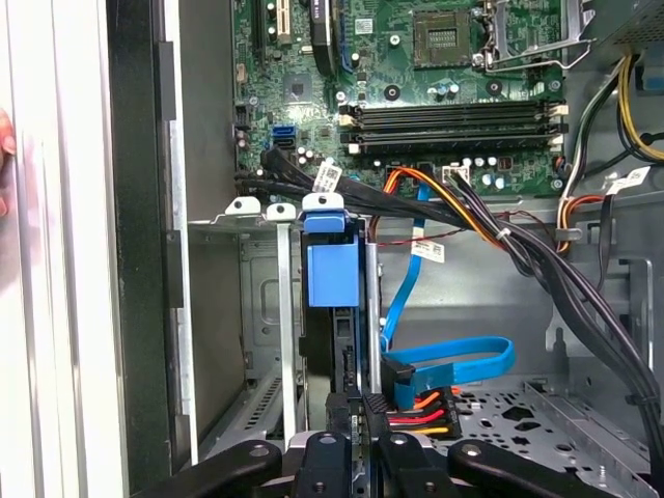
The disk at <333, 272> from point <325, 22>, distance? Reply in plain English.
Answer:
About 16.2 cm.
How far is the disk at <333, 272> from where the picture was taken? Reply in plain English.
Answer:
It's 17.5 cm away.
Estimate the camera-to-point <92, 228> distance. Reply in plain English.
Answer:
34.9 cm from the camera.
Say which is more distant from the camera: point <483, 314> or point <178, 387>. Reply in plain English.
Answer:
It's point <483, 314>.
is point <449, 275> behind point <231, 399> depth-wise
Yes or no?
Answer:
Yes
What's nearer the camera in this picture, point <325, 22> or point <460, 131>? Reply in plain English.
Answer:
That would be point <325, 22>.
